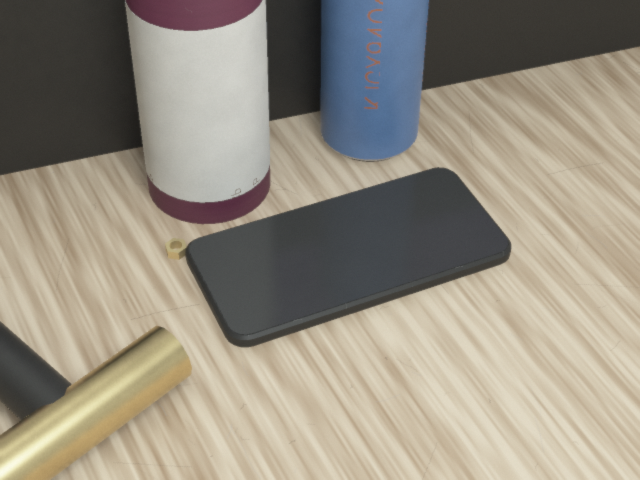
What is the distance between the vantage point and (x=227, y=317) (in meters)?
0.543

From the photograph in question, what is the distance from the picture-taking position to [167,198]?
59.6 centimetres

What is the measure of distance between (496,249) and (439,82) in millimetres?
142

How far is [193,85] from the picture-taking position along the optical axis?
0.539 metres

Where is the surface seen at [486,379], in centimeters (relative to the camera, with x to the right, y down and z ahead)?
(7.4, 6.2, 52.9)

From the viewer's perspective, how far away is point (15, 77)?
1.930 ft

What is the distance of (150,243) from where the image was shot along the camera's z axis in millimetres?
589

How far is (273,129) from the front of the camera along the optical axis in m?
0.654

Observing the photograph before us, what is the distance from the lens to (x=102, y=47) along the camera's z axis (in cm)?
59.3

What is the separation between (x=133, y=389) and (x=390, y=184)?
185 mm

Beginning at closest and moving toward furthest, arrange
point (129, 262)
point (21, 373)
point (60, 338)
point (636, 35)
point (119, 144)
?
point (21, 373) → point (60, 338) → point (129, 262) → point (119, 144) → point (636, 35)

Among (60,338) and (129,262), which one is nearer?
(60,338)

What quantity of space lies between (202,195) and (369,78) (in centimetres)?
10.1

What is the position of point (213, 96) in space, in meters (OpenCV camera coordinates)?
(-0.049, -0.066, 0.545)

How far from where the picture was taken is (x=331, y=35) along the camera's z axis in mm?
587

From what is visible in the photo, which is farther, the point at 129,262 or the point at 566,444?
the point at 129,262

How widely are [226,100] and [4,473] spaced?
194mm
